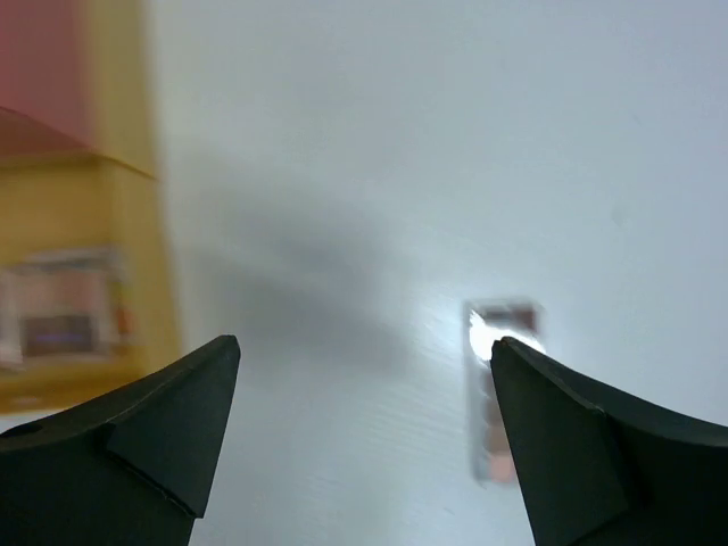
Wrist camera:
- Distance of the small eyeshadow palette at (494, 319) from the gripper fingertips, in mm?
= 197
